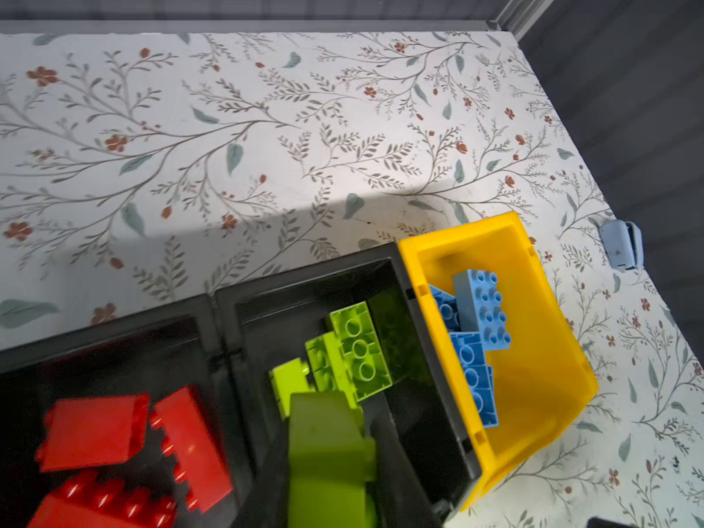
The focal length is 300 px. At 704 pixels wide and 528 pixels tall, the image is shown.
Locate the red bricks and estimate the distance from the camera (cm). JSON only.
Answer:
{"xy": [185, 438], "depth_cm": 16.6}

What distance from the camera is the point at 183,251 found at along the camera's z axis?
224mm

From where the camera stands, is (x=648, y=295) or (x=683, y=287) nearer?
(x=648, y=295)

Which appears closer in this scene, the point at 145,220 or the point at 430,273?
the point at 145,220

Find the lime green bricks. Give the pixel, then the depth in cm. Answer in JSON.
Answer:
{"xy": [355, 351], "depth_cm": 23.2}

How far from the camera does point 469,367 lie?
0.24 m

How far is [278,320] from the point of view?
9.25 inches

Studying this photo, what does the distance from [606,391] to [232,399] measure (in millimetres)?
395

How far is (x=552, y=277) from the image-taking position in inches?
14.28

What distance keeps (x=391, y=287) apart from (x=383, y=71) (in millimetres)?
281

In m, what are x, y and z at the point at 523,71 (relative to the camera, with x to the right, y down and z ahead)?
(0.255, -0.272, 0.465)

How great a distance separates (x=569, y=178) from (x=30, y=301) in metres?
0.58

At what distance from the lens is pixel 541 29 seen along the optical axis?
0.49m

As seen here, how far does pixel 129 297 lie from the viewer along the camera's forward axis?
20.2cm

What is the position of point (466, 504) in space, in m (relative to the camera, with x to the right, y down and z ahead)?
(0.073, 0.147, 0.199)

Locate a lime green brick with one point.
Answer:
(328,457)

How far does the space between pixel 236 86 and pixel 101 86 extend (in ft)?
0.36

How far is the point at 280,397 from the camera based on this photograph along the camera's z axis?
189 millimetres

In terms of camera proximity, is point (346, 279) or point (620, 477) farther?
point (620, 477)

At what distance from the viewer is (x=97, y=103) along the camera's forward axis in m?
0.23
